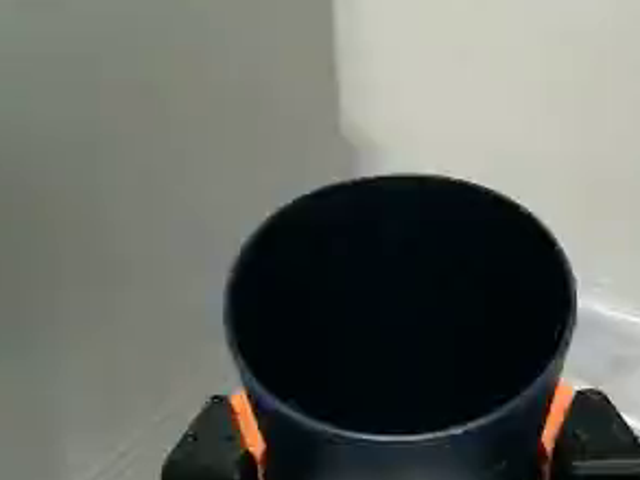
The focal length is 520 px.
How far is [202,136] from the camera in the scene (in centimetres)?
29.8

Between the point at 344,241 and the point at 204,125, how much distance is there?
164 mm

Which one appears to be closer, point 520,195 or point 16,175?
point 16,175

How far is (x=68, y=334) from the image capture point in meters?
0.261

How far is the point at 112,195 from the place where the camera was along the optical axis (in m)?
0.264

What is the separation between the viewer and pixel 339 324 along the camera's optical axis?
0.170 meters

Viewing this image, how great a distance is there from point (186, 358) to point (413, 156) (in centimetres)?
24.7

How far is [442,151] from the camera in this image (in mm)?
429

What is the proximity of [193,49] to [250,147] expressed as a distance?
0.217 feet

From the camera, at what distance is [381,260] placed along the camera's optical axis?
164 millimetres

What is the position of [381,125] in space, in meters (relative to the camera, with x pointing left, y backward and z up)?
(-0.054, -0.454, 0.098)

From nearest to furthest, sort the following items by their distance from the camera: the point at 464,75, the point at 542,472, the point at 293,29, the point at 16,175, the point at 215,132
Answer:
the point at 542,472, the point at 16,175, the point at 215,132, the point at 293,29, the point at 464,75

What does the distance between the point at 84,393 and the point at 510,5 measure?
35.1cm

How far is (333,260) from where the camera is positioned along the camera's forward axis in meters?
0.162

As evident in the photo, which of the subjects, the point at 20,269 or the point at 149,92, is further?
the point at 149,92

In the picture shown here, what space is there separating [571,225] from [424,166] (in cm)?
13.1

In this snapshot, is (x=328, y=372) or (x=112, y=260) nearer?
(x=328, y=372)

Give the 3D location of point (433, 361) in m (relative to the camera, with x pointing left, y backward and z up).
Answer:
(-0.039, -0.174, -0.042)

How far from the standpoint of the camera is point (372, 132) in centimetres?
46.2

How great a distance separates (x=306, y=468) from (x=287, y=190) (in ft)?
0.875

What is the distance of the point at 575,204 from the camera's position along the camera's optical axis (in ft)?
1.239

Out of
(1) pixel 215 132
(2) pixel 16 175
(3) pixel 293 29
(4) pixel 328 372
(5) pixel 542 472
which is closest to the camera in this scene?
(5) pixel 542 472

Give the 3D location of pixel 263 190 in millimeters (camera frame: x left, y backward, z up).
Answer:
(35, -348, 31)
